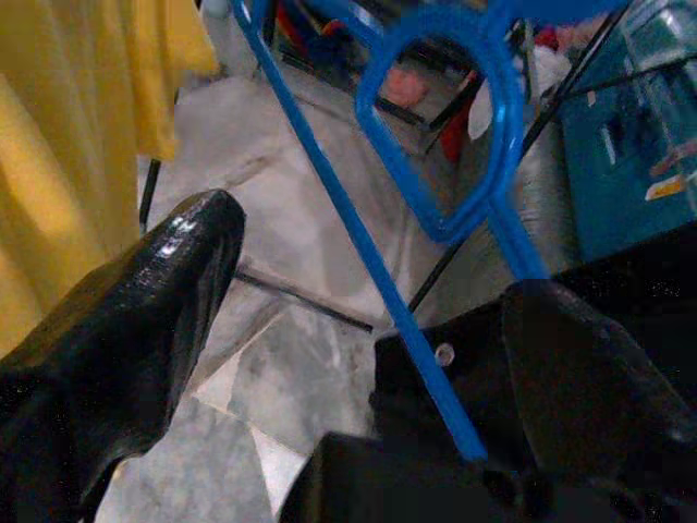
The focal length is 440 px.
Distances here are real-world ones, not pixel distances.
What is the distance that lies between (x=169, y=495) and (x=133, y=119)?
2.056 ft

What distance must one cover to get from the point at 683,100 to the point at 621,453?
2.347 ft

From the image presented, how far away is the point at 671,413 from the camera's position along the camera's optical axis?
62 millimetres

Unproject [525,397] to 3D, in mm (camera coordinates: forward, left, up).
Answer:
(88, -36, -29)

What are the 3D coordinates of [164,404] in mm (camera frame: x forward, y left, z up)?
(69, 29, -24)

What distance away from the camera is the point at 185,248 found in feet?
0.23

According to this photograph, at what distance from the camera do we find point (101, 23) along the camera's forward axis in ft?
0.76

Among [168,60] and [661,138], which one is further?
[661,138]

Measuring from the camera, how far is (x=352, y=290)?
998mm

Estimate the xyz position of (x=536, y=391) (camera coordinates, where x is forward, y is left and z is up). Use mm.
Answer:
(85, -36, -27)

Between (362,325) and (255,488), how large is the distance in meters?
0.38

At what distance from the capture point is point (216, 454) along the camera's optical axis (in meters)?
0.73

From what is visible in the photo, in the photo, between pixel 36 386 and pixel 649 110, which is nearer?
pixel 36 386

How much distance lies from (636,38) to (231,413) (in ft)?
3.10

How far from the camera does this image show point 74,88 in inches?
7.81

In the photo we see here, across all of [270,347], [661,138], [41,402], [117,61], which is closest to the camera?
[41,402]

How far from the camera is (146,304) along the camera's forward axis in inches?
2.40

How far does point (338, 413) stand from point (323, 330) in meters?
0.17

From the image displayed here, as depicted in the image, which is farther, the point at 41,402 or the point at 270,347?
the point at 270,347

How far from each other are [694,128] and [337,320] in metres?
0.68

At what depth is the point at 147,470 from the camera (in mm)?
684

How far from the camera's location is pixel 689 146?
21.96 inches

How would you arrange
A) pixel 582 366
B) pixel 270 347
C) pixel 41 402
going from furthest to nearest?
1. pixel 270 347
2. pixel 582 366
3. pixel 41 402
